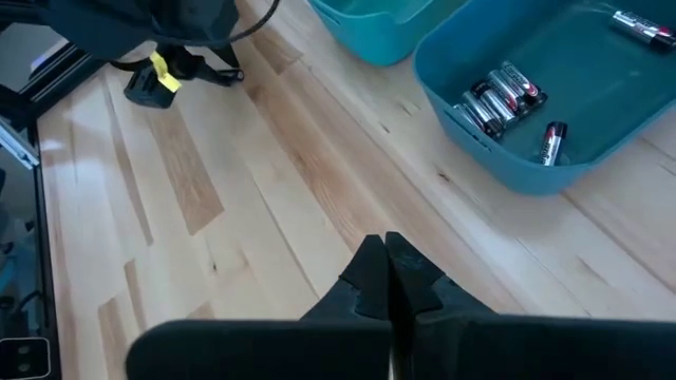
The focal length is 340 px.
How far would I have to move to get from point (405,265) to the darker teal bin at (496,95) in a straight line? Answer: 260 mm
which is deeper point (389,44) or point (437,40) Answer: point (389,44)
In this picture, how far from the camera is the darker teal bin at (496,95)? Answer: 290 mm
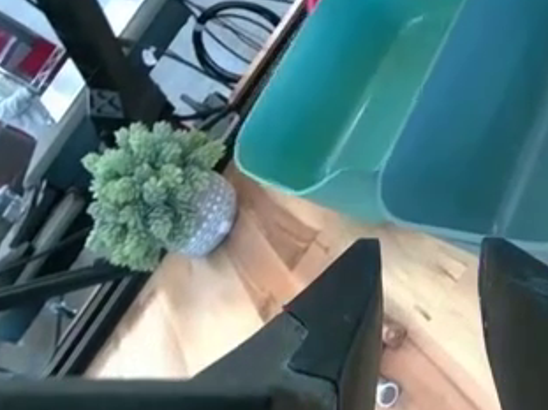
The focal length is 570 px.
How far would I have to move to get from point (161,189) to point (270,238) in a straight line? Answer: 111 mm
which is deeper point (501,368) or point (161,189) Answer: point (161,189)
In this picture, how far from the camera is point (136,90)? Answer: 656 mm
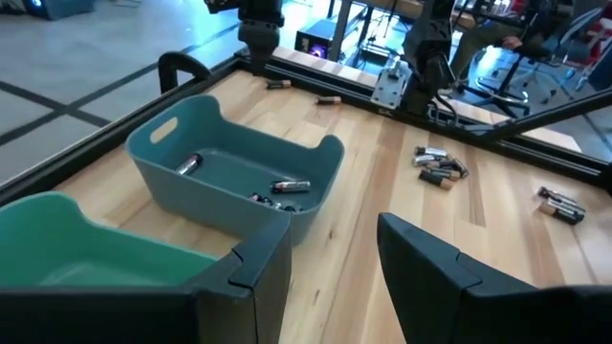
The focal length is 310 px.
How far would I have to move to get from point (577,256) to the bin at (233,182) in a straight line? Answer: 456 mm
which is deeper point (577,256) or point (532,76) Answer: point (532,76)
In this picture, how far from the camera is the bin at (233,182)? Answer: 388 mm
